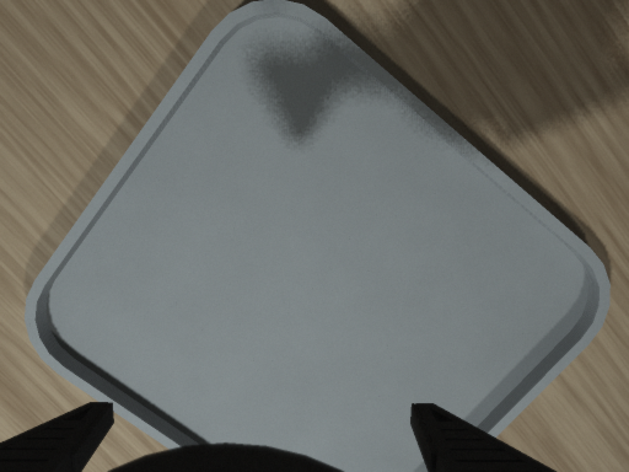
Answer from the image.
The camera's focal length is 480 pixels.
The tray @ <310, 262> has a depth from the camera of 25.1 cm.
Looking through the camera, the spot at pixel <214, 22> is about 22.9 cm away.
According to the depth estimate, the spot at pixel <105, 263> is 25.1 cm from the camera.
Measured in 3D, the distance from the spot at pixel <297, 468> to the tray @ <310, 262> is 19.0 cm.
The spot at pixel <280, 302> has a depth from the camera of 25.5 cm.
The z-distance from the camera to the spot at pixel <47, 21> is 22.9 cm.
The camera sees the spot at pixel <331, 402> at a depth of 26.8 cm.
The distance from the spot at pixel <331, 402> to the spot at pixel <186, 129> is 16.6 cm.
